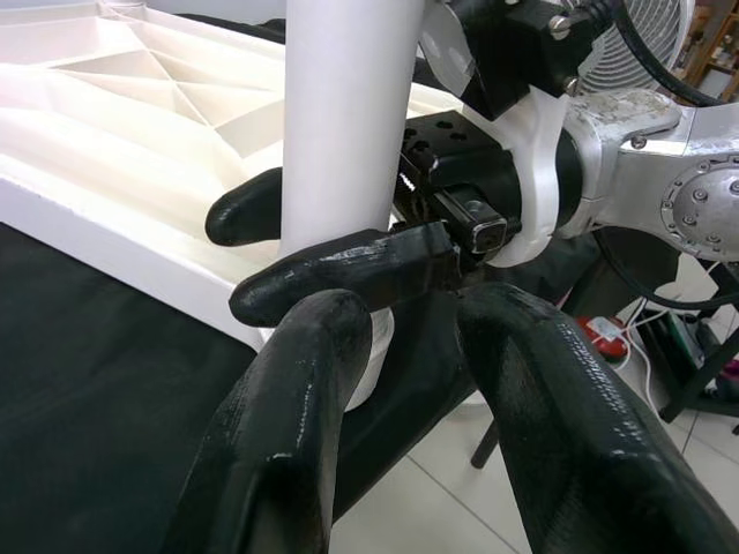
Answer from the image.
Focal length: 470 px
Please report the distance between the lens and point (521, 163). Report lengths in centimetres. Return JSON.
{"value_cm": 16.7}

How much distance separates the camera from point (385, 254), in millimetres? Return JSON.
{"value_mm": 143}

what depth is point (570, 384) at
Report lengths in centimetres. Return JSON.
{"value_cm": 6.3}

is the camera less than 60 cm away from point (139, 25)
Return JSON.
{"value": true}

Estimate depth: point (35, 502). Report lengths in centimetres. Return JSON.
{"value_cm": 17.0}

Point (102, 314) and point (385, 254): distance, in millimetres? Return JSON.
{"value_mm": 176}

